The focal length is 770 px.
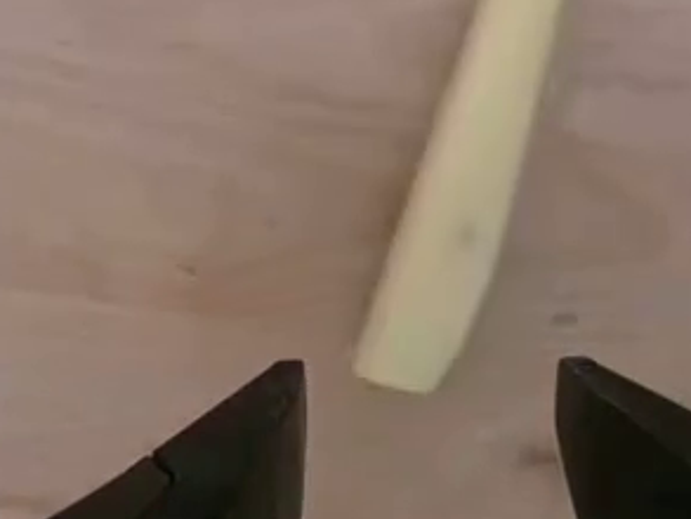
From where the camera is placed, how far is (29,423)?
0.169 m

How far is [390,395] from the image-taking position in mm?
169

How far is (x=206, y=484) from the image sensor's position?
68mm

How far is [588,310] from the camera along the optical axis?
16.5 centimetres

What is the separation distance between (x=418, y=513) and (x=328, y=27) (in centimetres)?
10.9

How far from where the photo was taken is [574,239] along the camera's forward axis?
0.532 ft

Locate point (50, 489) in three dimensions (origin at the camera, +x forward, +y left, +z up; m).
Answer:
(0.172, 0.067, -0.052)

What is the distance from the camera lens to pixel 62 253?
0.162 metres

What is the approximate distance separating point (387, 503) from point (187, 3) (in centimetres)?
11.7

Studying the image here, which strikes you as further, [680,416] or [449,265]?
[449,265]

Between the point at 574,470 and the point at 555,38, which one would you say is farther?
the point at 555,38

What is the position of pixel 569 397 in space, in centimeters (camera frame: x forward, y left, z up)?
(10.0, -3.0, -1.8)

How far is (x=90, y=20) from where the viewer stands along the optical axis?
6.00 inches

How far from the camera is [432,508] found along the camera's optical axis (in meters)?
0.174

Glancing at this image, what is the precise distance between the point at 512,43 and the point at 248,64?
0.053 metres

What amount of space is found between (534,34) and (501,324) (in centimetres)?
6.1

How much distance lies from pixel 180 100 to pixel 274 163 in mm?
23

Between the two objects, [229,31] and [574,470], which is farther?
[229,31]

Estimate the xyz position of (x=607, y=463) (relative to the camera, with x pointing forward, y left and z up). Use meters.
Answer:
(0.088, -0.030, -0.024)

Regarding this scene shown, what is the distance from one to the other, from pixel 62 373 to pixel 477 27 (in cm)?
11.5

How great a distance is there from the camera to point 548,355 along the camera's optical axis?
167 mm
